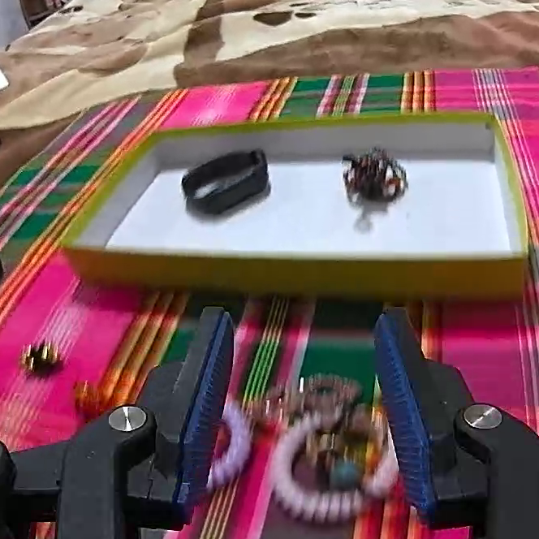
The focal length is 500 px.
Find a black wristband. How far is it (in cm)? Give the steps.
Position in the image: (225, 182)
Edge pixels: (183, 196), (269, 173)
Apparent size = √((269 - 183)² + (196 - 173)²) = 89 px
Actual size ≈ 6.5 cm
Depth = focal length × actual size / apparent size = 500 × 6.5 / 89 = 36.5 cm
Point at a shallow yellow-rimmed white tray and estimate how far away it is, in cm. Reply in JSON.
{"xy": [515, 189], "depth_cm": 27.4}
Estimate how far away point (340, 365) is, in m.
0.23
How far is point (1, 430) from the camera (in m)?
0.22
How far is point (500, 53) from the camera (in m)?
0.64
